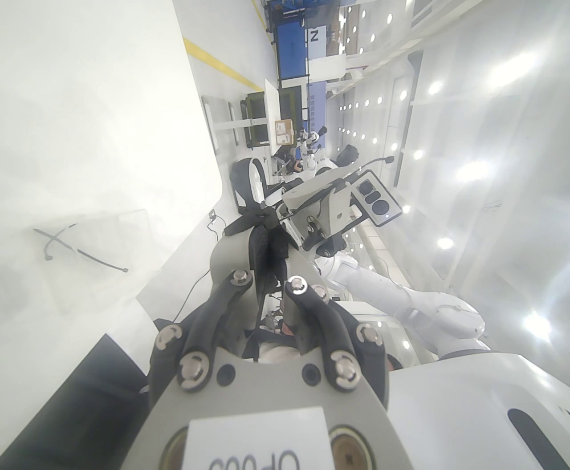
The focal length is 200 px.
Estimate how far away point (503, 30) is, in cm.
289.4
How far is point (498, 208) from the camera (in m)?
3.095
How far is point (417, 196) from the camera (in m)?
4.504
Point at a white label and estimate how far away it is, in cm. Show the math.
Position in the image: (290, 439)
Opposite edges: (187, 438), (328, 438)
Span in pixels = 328 - 187 = 141 px
True span ~ 3.4 cm
Distance from the camera = focal length * true span / span in pixels = 200 * 3.4 / 141 = 4.8 cm
